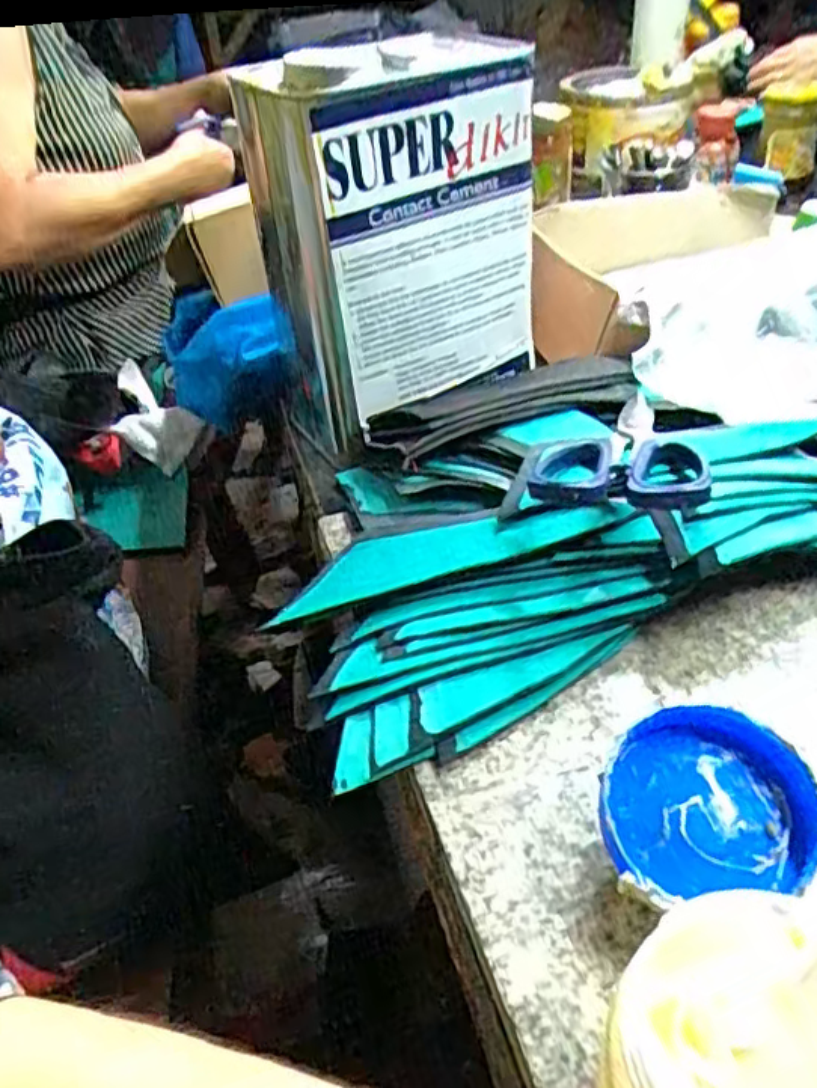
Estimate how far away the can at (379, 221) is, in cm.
56.6
